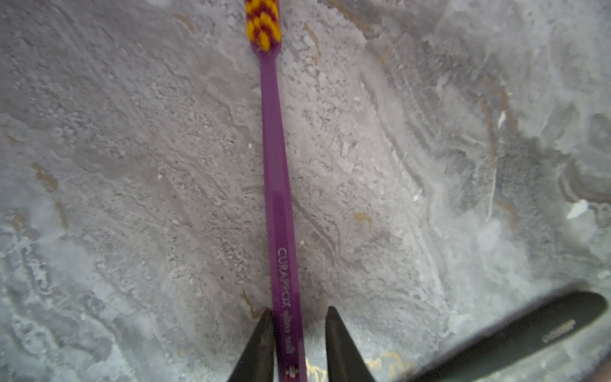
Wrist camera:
> How far back from the lens is the purple toothbrush at (277, 171)? (Unit: inches) A rough figure will do. Tell me briefly.
3 inches.
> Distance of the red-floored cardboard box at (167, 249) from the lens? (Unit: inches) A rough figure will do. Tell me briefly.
There isn't a red-floored cardboard box in this view.
